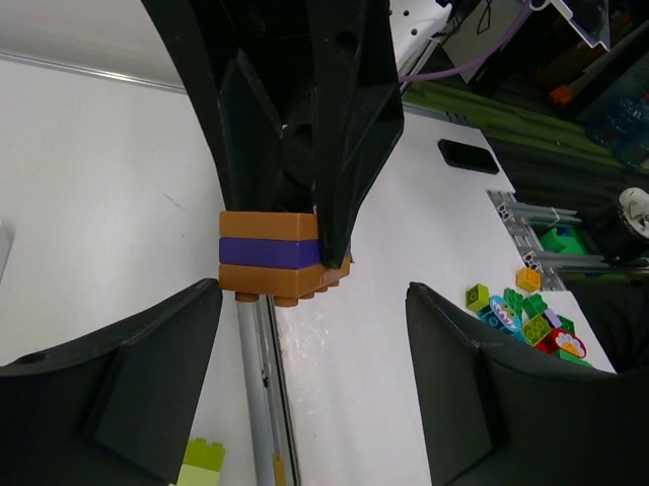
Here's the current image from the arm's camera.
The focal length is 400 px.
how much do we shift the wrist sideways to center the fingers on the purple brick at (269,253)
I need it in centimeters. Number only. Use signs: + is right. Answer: -1.3
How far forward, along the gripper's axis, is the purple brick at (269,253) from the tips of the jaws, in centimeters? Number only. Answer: 0.5
